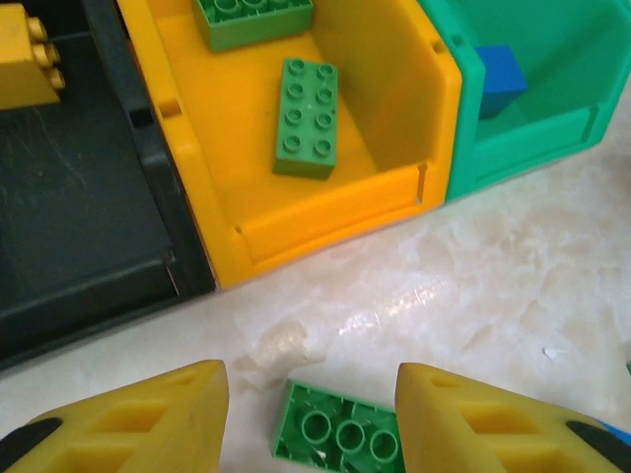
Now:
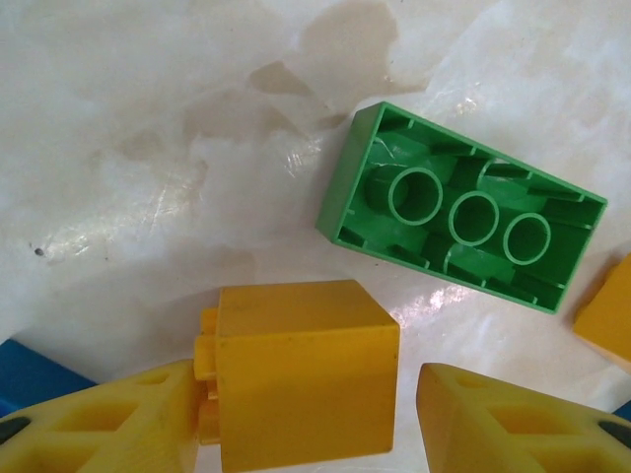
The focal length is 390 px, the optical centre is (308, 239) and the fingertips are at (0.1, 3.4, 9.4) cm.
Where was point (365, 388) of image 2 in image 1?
out of view
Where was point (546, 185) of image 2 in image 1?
[391, 412]
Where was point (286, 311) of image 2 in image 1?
out of view
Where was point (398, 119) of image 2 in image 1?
[303, 388]
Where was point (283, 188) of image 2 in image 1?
[250, 423]
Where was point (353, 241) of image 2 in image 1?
[285, 455]
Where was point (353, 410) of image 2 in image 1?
out of view
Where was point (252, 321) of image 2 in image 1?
out of view
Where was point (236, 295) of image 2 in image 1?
out of view
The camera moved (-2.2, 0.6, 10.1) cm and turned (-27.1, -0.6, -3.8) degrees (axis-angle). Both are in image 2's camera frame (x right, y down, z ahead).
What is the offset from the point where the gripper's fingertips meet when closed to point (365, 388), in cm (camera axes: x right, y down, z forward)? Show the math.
In image 1: out of view, so can't triangulate
Depth ≈ 7.9 cm
Right of the camera = (x - centre x) × depth / focal length = (365 - 308) × 7.9 / 390 = 1.2 cm
Down from the camera = (y - centre y) × depth / focal length = (388 - 239) × 7.9 / 390 = 3.0 cm
From the fingertips = (right, down, depth) - fingertips = (1.2, 3.0, 7.9) - (0.1, 3.4, 9.4) = (1.1, -0.4, -1.5) cm
If I closed now, would that point be between the fingertips? maybe
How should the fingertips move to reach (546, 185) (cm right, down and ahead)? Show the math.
In image 1: (391, 412)
Lens distortion: small
Corrected for the turn = (391, 412) rotated by (27.1, 0.6, 3.8) degrees = (383, 222)
Parallax in x = 383 - 546 = -163 px
Pixels from centre = 383 - 308 = 75 px
Depth = (focal length × move right - pixels from centre × move ahead) / parallax = (390 × (-2.2) - 75 × 10.1) / (-163) = (-858 - 757.5) / (-163) = -1615.5 / (-163) = 9.9 cm
Right of the camera = (x - centre x) × depth / focal length = (546 - 308) × 9.9 / 390 = 6.0 cm
Down from the camera = (y - centre y) × depth / focal length = (185 - 239) × 9.9 / 390 = -1.4 cm
From the fingertips = (right, down, depth) - fingertips = (6.0, -1.4, 9.9) - (0.1, 3.4, 9.4) = (5.9, -4.8, 0.5) cm
If I closed now, would that point be between the fingertips? no
